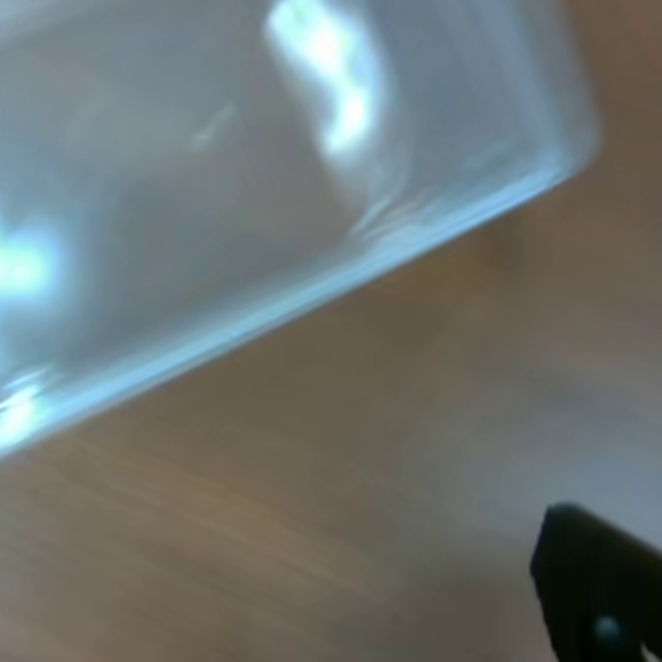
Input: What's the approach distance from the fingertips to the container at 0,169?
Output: 229 millimeters
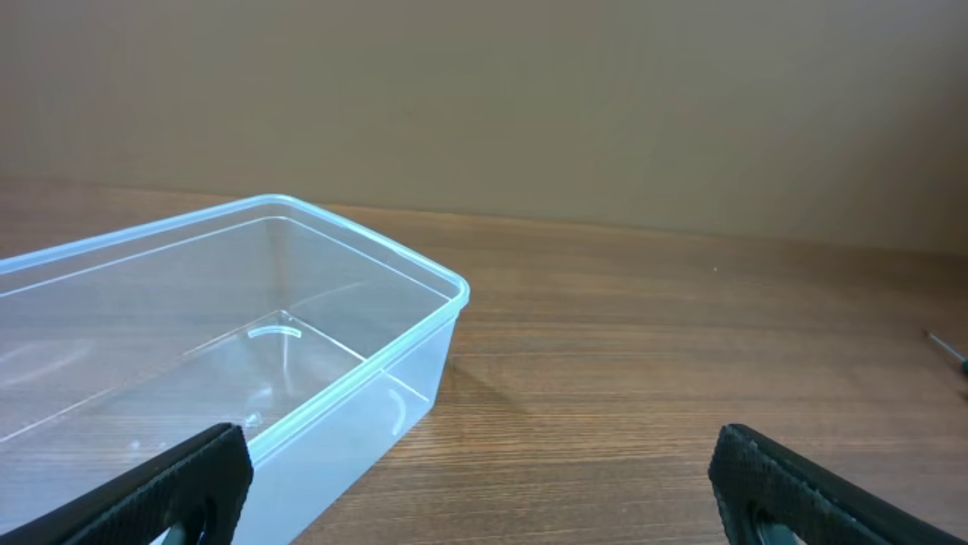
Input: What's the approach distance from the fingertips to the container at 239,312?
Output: 243 millimeters
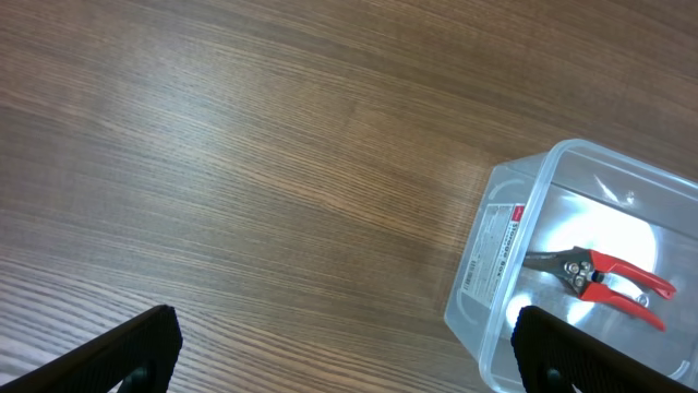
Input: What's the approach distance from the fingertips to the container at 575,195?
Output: 248 millimeters
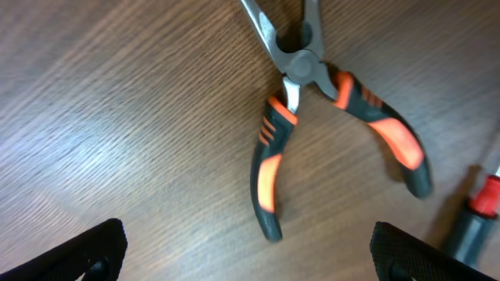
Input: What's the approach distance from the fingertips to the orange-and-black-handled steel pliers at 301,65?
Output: 51 millimeters
